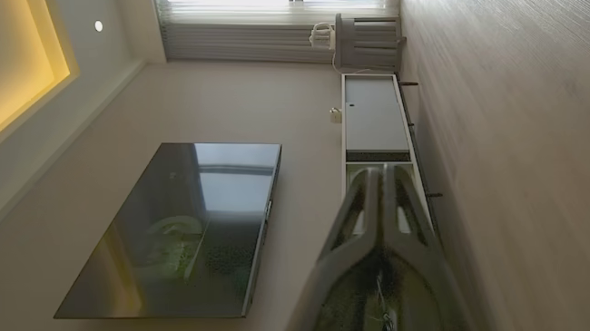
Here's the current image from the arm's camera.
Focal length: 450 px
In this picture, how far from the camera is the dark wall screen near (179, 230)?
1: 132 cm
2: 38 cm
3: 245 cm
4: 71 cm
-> 3
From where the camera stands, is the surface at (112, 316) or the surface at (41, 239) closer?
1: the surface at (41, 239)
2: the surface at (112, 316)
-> 2
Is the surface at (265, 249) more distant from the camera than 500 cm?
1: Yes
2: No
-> 2
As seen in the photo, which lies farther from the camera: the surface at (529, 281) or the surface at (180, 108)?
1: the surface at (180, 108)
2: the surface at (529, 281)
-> 1
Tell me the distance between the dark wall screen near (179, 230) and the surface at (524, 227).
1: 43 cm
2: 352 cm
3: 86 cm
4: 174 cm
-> 4
